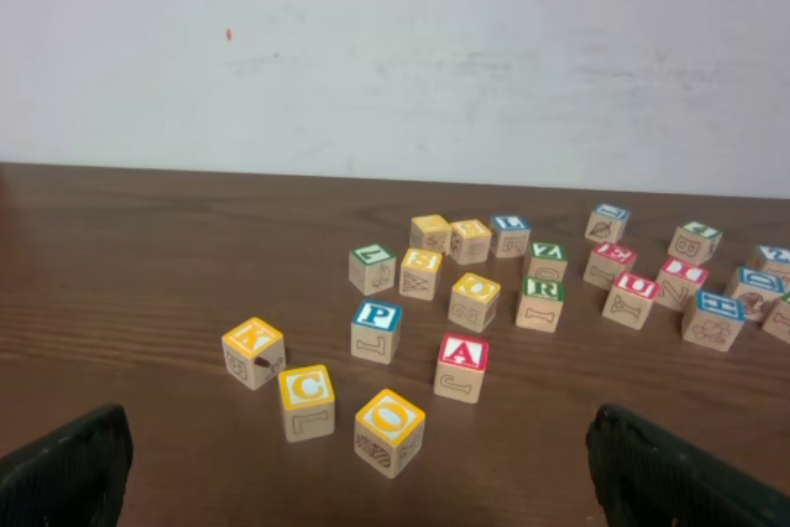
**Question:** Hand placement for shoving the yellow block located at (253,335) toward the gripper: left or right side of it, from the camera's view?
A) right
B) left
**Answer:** B)

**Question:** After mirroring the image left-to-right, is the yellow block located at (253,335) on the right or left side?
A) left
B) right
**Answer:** B)

